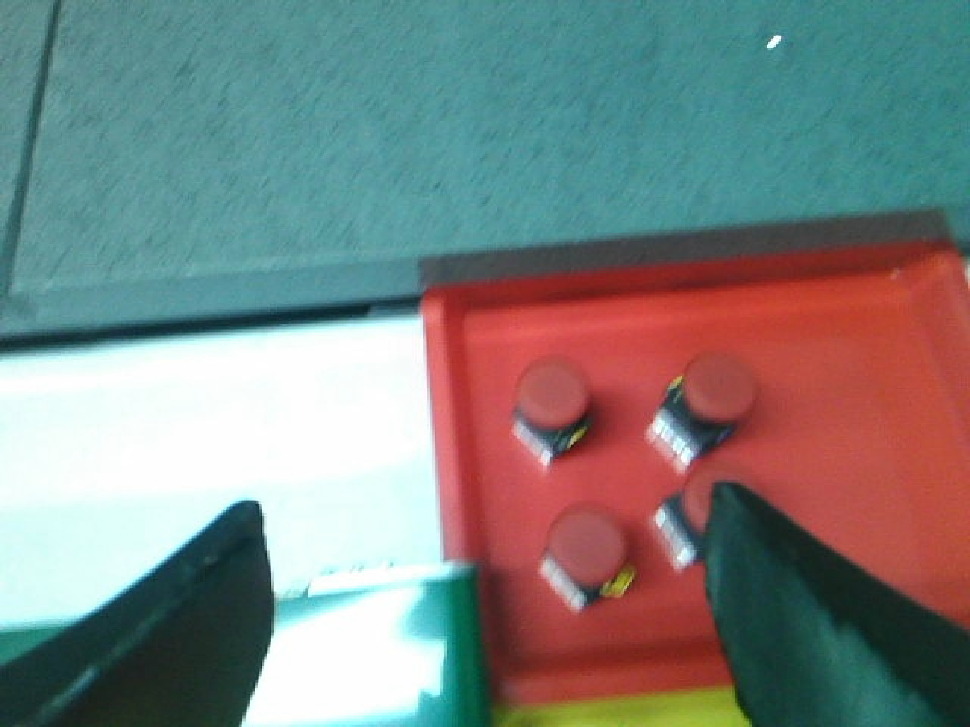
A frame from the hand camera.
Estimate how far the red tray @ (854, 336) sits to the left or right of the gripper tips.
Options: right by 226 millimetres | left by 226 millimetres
right by 226 millimetres

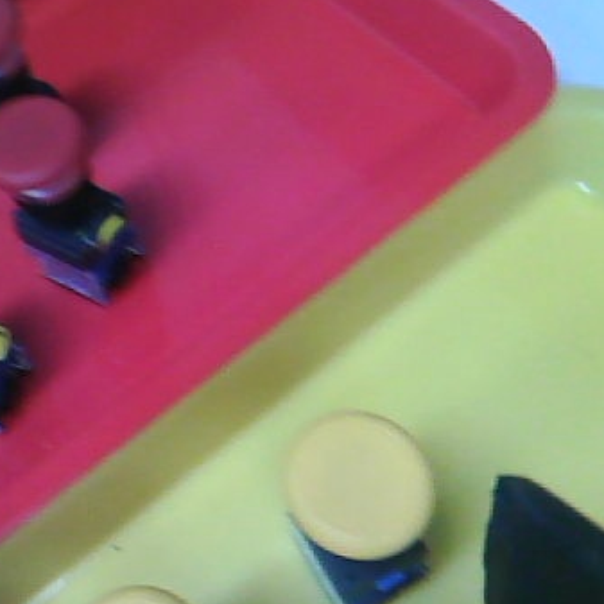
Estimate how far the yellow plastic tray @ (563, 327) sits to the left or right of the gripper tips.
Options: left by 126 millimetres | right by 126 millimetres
right by 126 millimetres

